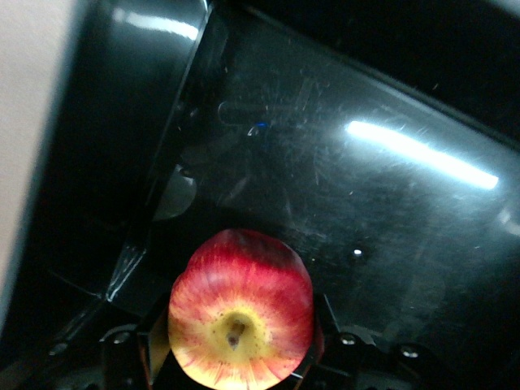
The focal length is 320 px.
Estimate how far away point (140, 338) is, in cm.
11.8
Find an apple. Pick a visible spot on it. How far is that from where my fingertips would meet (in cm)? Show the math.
Where the fingertips would meet: at (242, 317), depth ≈ 16.4 cm
Apple: at (240, 313), depth ≈ 12.9 cm
Ahead = object depth - fingertip depth = 12.9 - 16.4 = -3.5 cm
Right of the fingertips ≈ 0.1 cm
Down from the fingertips ≈ -1.5 cm
Distance = √(ahead² + right² + down²) = √((-3.5)² + 0.1² + (-1.5)²) = 3.8 cm
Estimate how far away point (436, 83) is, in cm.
16.4
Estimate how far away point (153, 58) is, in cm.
14.4
